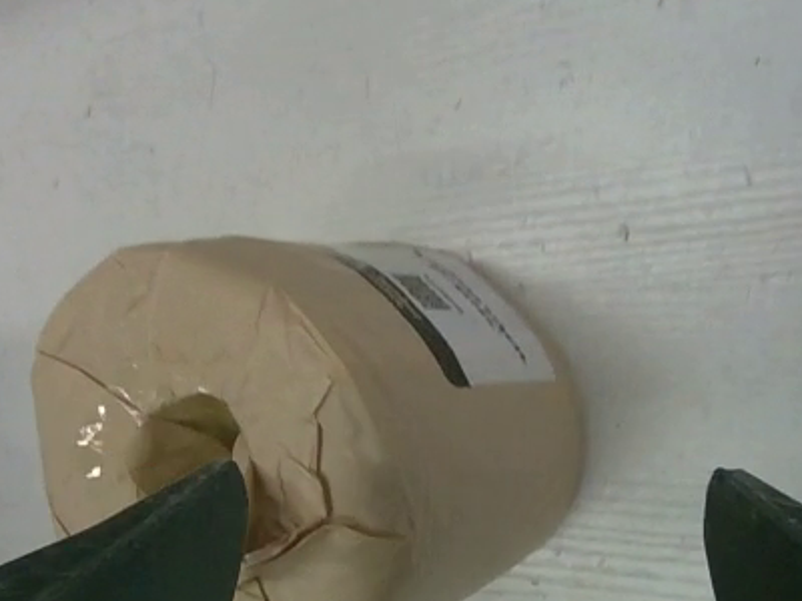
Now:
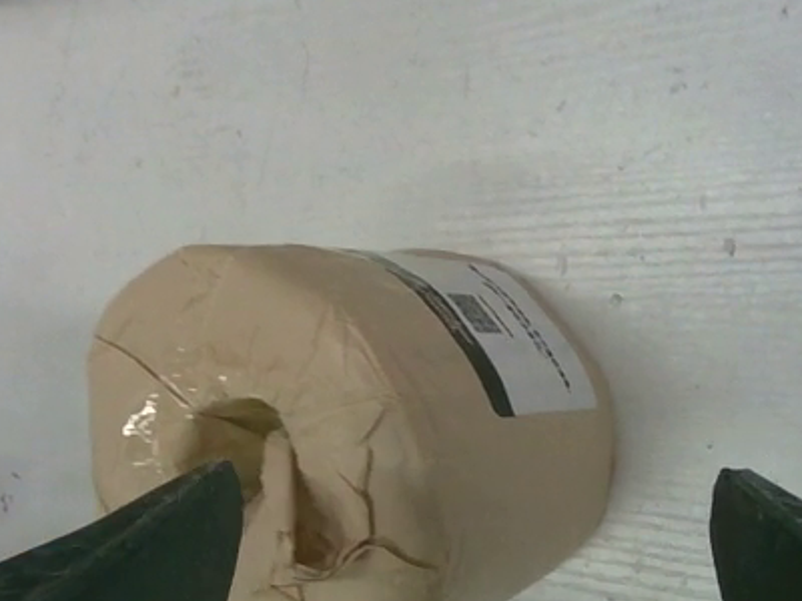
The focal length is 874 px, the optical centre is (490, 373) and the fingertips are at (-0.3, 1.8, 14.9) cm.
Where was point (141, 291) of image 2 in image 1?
[80, 299]
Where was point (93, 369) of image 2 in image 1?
[37, 385]
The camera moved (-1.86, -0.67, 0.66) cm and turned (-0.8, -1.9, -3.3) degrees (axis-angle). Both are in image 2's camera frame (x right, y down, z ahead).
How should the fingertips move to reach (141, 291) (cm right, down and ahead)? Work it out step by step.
Same point in image 1: (80, 299)
Lens distortion: small
Without the rotation = (80, 299) rotated by (0.8, 1.9, 3.3) degrees = (119, 266)
Shift in y = 266 - 291 = -25 px
Pixels from centre = 266 - 373 = -107 px
Depth = (focal length * move down - pixels from centre * move ahead) / shift = (874 * (-0.67) - (-107) * 0.66) / (-25) = (-585.58 - (-70.62)) / (-25) = -514.96 / (-25) = 20.6 cm
Right of the camera = (x - centre x) * depth / focal length = (141 - 490) * 20.6 / 874 = -8.2 cm
Down from the camera = (y - centre y) * depth / focal length = (291 - 373) * 20.6 / 874 = -1.9 cm
Offset = (right, down, depth) - fingertips = (-8.2, -1.9, 20.6) - (-0.3, 1.8, 14.9) = (-7.9, -3.7, 5.7) cm
Between the fingers? no
